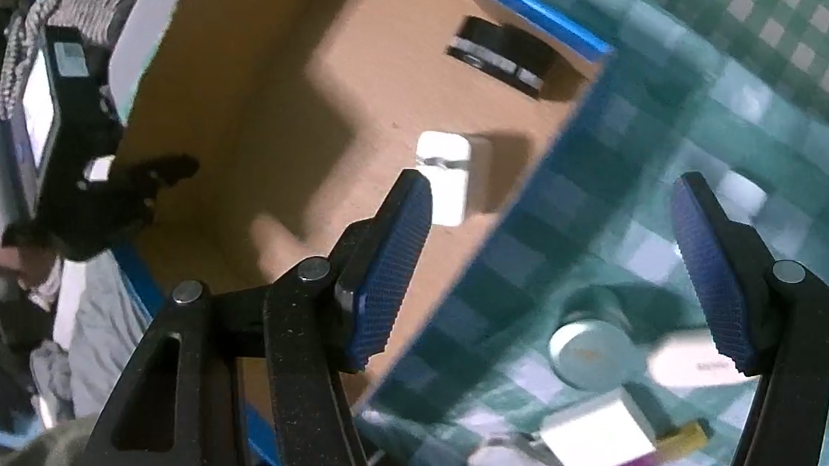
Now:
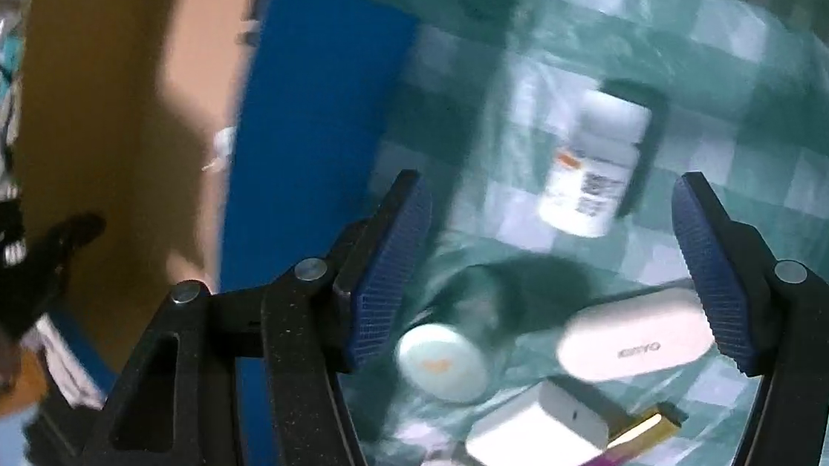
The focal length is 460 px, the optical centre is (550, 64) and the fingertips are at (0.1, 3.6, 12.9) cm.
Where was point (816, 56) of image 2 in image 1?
out of view
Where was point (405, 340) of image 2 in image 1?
[560, 332]
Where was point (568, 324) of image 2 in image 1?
[659, 341]
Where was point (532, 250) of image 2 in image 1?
[649, 280]
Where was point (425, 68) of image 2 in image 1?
[607, 127]
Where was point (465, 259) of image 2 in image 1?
[592, 279]
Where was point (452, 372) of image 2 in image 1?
[596, 361]
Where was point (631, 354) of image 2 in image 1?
[707, 368]
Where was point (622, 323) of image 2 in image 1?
[704, 344]
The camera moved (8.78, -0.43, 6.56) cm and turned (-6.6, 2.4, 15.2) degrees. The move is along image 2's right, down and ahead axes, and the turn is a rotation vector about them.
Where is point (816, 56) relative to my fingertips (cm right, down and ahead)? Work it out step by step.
In image 1: out of view, so can't triangulate
Estimated depth ≈ 19.3 cm
Right of the camera ≈ 12.7 cm
Down from the camera ≈ -0.4 cm
From the fingertips = (right, down, depth) − fingertips = (12.7, -0.4, 19.3) − (0.1, 3.6, 12.9) = (12.6, -4.0, 6.4) cm
Would closing now pinch that exact spot? no
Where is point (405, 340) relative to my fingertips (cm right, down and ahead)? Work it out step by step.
In image 1: (560, 332)
Lens distortion: too large to triangulate
Estimated depth ≈ 15.0 cm
Right of the camera ≈ -5.7 cm
Down from the camera ≈ 10.9 cm
From the fingertips = (right, down, depth) − fingertips = (-5.7, 10.9, 15.0) − (0.1, 3.6, 12.9) = (-5.8, 7.3, 2.1) cm
Would closing now pinch that exact spot? no
